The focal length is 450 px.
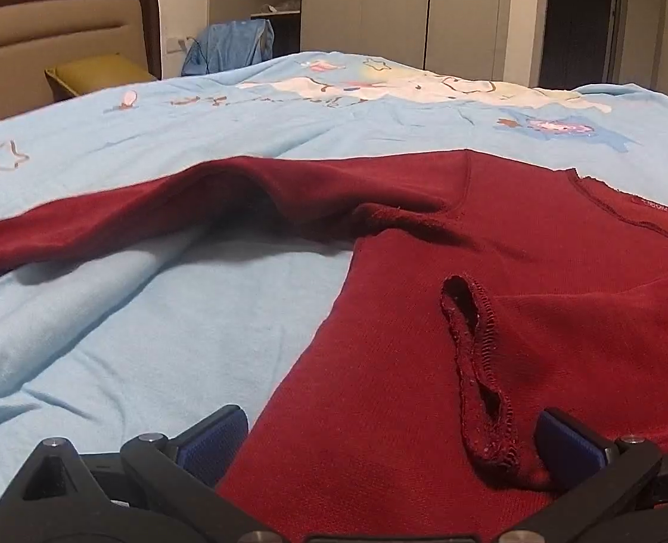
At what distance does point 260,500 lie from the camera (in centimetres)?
10.0

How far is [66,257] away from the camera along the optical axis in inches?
8.34

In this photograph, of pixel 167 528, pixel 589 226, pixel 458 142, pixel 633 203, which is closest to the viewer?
pixel 167 528

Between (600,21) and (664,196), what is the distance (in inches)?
162.45

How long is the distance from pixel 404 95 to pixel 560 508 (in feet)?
2.947

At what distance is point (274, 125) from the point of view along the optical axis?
56.2 centimetres

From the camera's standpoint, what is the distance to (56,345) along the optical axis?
0.161m

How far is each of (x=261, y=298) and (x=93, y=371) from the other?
0.273ft

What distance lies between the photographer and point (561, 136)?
55.9cm

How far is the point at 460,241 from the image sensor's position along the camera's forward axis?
0.752ft

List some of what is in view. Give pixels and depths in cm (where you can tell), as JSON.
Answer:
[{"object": "light blue bedspread", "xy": [89, 314], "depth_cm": 18.2}, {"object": "brown-framed headboard", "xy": [30, 33]}, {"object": "spread sleeve", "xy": [89, 218]}]

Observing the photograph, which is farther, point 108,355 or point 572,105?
point 572,105

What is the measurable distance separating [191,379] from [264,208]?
0.441 ft

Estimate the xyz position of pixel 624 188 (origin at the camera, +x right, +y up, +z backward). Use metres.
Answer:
(0.277, 0.087, -0.362)

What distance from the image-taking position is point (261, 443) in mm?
117

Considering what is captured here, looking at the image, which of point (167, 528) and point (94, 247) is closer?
point (167, 528)

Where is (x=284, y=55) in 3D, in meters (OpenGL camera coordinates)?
(-0.368, 1.448, -2.745)

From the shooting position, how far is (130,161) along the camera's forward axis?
1.434 feet
